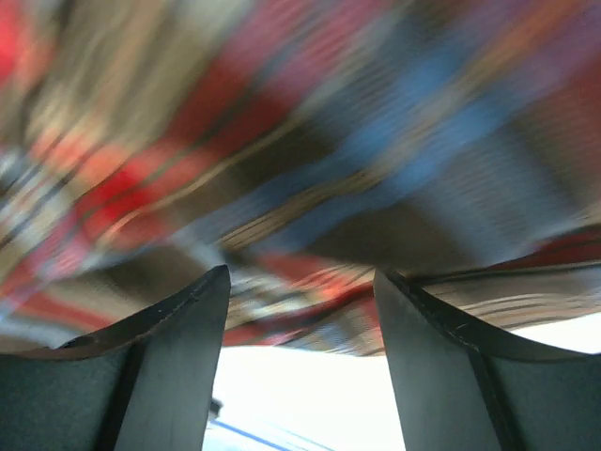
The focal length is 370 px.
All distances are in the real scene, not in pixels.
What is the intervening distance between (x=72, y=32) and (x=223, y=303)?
0.10m

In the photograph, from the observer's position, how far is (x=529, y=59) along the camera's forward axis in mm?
79

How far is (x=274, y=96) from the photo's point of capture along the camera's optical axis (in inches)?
3.73

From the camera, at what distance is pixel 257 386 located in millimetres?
256

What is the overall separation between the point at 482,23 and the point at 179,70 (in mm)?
72

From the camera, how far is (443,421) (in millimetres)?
76

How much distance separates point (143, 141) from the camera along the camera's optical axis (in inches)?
4.52

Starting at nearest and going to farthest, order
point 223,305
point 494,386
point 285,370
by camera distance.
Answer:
1. point 494,386
2. point 223,305
3. point 285,370

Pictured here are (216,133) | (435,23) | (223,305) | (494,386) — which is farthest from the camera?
(223,305)

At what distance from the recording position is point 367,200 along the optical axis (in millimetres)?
112

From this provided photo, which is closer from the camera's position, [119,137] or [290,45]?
[290,45]

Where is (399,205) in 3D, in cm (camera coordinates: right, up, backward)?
(3.0, 0.5, -11.1)

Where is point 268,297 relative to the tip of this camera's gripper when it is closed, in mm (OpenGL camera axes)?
(-13, -15, -4)

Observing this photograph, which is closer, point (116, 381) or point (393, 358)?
point (116, 381)

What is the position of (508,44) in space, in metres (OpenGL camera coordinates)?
(0.045, 0.038, -0.078)

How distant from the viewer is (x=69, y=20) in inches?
3.71

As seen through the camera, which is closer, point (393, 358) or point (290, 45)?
point (290, 45)

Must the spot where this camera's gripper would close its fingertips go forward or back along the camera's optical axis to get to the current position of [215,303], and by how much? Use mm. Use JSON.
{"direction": "back", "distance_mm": 26}

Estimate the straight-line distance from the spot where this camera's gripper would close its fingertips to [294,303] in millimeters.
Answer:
18

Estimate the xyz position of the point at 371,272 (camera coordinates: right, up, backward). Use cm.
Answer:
(2.6, -1.8, -13.3)

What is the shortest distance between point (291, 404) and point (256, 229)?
19.5 centimetres

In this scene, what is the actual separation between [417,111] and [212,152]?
2.35 inches

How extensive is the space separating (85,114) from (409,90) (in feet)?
0.32

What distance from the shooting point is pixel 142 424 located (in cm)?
7.1

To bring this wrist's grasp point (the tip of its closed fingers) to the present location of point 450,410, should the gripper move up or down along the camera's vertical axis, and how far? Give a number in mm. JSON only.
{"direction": "down", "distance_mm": 21}

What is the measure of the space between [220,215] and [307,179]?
3.7 centimetres

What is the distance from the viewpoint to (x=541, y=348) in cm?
6.4
